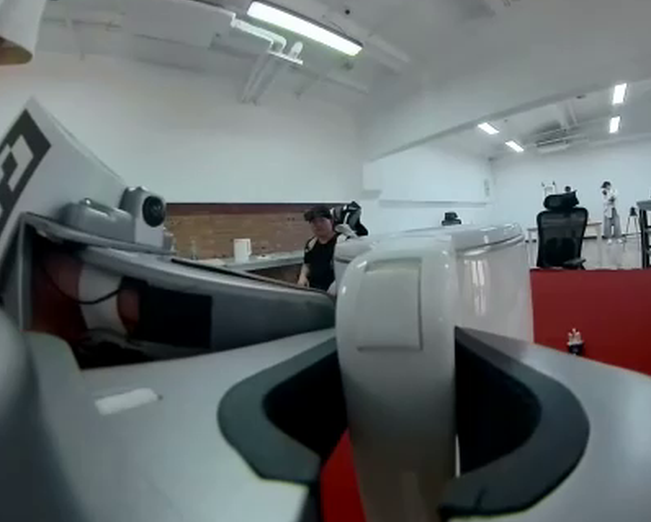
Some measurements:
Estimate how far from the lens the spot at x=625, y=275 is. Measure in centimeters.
Around 39.8 centimeters.
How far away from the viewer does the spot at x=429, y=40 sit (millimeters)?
The spot at x=429, y=40 sits about 1945 millimeters away.
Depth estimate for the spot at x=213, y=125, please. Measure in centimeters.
About 261.6 centimeters from the camera.
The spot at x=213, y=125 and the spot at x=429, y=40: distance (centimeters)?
My estimate is 273.6 centimeters.
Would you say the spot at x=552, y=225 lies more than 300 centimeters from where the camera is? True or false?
False.
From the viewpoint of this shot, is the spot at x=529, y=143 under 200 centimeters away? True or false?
False.
